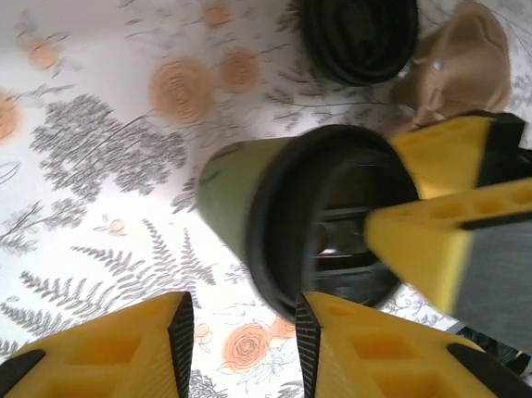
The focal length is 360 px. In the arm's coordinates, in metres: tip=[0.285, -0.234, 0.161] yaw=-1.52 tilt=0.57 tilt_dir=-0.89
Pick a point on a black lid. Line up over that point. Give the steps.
Black lid: at (360, 13)
Going straight down, the gripper lands at: (135, 207)
Error right in the picture ≈ 0.158 m
Error up in the picture ≈ 0.127 m
Picture right, in the arm's axes = (cos(yaw), sin(yaw)) = (cos(-1.52), sin(-1.52)) = (0.051, -0.999)
Picture up, in the arm's axes = (-sin(yaw), cos(yaw)) = (0.999, 0.051)
Move = error right · picture right + error up · picture up = 0.158 · (0.051, -0.999) + 0.127 · (0.999, 0.051) = (0.135, -0.151) m
New position = tip + move = (0.285, -0.234) + (0.135, -0.151) = (0.420, -0.385) m
Length of the move = √(0.135² + (-0.151)²) = 0.203 m
Lined up before the move (within 0.02 m)? 0.203 ≥ 0.02, so no
